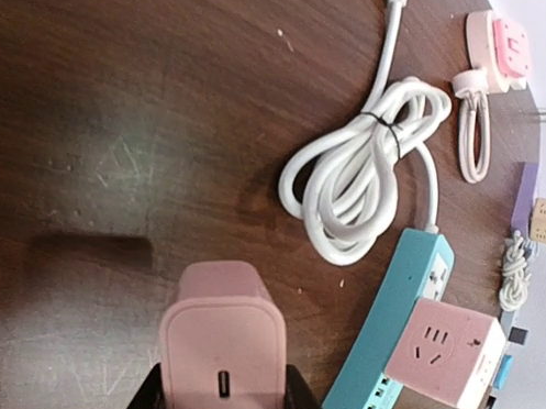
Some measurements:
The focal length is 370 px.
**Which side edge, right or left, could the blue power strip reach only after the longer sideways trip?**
left

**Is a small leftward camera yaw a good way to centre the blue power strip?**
no

